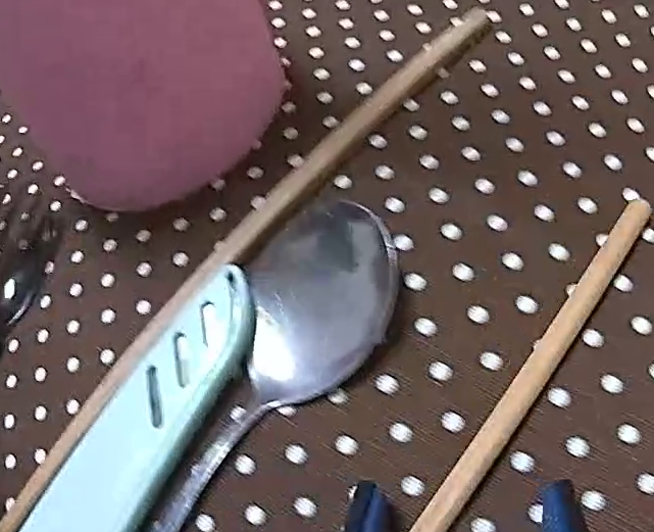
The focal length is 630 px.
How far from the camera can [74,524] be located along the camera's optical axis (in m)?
0.131

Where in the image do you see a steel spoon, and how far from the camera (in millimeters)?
(318, 318), 144 millimeters

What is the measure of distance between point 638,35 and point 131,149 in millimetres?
156

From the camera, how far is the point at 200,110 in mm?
159

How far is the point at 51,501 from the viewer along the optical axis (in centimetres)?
13.6

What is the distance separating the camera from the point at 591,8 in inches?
7.37

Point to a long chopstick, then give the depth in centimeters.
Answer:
(257, 226), 16.4 centimeters

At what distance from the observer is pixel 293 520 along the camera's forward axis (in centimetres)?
12.6

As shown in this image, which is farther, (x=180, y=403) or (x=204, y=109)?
(x=204, y=109)

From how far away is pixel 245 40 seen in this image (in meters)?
0.156

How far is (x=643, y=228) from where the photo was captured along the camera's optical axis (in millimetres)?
142

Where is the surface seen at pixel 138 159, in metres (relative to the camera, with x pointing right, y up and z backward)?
(-0.052, 0.029, -0.165)

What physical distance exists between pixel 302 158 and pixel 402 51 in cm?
5.0

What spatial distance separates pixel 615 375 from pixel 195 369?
0.309 feet

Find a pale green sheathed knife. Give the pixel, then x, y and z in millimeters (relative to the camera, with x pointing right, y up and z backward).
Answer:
(124, 450), at (-48, -40, -137)

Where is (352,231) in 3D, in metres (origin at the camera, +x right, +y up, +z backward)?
(0.006, 0.008, -0.152)

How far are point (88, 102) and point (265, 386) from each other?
0.266 feet

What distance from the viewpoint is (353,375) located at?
0.140 m

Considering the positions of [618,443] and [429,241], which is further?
[429,241]

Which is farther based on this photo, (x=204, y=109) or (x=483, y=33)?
(x=483, y=33)
